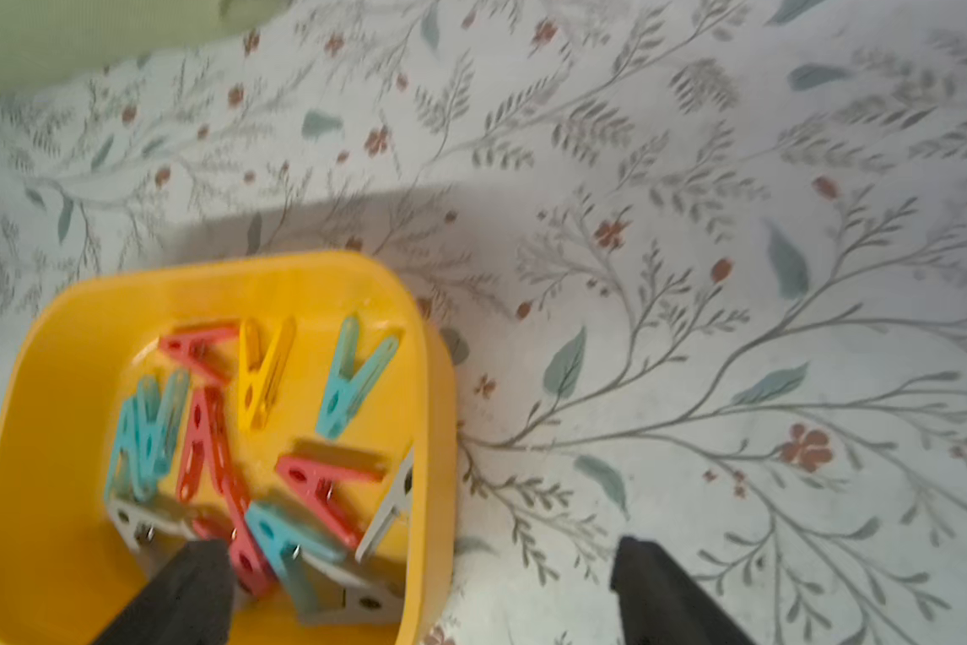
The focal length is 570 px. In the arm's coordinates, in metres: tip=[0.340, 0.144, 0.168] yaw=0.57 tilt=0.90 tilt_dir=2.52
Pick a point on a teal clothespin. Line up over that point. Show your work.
Teal clothespin: pixel (283, 536)
Going straight down, the gripper lands at: (587, 519)
Offset right in the image ≈ -0.143 m
Offset up in the image ≈ -0.010 m
Image right, in the arm's axes = (cos(yaw), sin(yaw)) = (cos(0.57), sin(0.57)) = (0.842, 0.540)
Image up, in the arm's axes = (-sin(yaw), cos(yaw)) = (-0.540, 0.842)
Move = offset right · image right + offset up · image up = -0.143 · (0.842, 0.540) + (-0.010) · (-0.540, 0.842) = (-0.115, -0.086) m
Target = tip + move = (0.340, 0.144) + (-0.115, -0.086) = (0.225, 0.058) m
Length of the move = √((-0.115)² + (-0.086)²) = 0.144 m
Lined up already (within 0.02 m)? 0.144 ≥ 0.02, so no
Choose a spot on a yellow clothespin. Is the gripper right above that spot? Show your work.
Yellow clothespin: pixel (260, 364)
Going straight down, the gripper lands at: (587, 519)
Offset right in the image ≈ -0.173 m
Offset up in the image ≈ 0.071 m
Image right, in the arm's axes = (cos(yaw), sin(yaw)) = (cos(0.57), sin(0.57)) = (0.842, 0.540)
Image up, in the arm's axes = (-sin(yaw), cos(yaw)) = (-0.540, 0.842)
Move = offset right · image right + offset up · image up = -0.173 · (0.842, 0.540) + 0.071 · (-0.540, 0.842) = (-0.184, -0.034) m
Target = tip + move = (0.340, 0.144) + (-0.184, -0.034) = (0.156, 0.110) m
Length of the move = √((-0.184)² + (-0.034)²) = 0.187 m
Lined up (within 0.02 m)? 0.187 ≥ 0.02, so no
